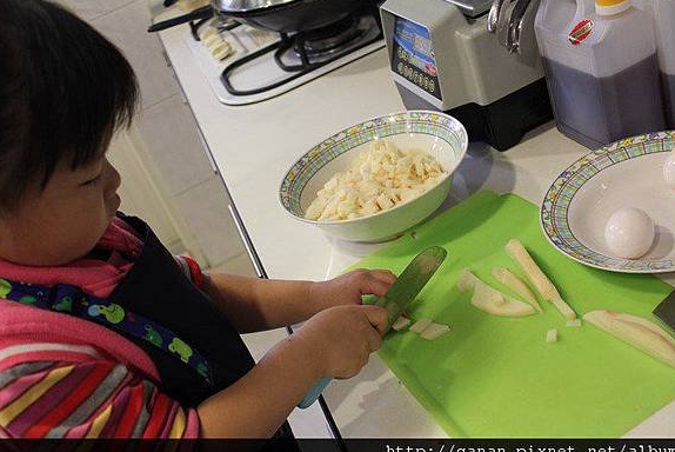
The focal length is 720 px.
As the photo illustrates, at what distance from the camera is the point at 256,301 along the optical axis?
2.96ft

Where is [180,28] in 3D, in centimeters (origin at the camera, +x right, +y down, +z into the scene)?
(-43, -54, 198)

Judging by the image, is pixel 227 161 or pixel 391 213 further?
pixel 227 161

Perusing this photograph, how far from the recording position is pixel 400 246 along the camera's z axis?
35.4 inches

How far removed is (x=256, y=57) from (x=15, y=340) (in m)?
1.10

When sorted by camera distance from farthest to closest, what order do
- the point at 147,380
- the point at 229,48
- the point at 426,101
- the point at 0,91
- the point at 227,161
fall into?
the point at 229,48 → the point at 227,161 → the point at 426,101 → the point at 147,380 → the point at 0,91

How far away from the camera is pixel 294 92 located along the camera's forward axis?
1.40 meters

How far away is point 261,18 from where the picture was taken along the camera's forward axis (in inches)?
53.5

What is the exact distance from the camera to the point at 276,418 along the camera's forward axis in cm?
72

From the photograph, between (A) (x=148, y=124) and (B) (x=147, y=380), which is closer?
(B) (x=147, y=380)

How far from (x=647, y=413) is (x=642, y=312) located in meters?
0.12

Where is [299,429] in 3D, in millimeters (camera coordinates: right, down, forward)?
(-67, 354, 1263)

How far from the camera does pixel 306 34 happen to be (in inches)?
58.9

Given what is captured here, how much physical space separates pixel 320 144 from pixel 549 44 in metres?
0.34

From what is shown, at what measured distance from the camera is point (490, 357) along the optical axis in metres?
0.68

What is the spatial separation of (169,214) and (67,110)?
1883 millimetres

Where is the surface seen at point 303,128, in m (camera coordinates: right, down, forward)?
(-0.06, -0.17, 1.26)

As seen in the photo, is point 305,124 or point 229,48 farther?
point 229,48

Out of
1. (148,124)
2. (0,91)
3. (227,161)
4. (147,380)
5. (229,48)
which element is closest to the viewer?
(0,91)

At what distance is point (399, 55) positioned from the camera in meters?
1.07

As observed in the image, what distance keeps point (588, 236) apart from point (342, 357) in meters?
0.29

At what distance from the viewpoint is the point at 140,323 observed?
2.34ft

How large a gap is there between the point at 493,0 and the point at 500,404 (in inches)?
20.6
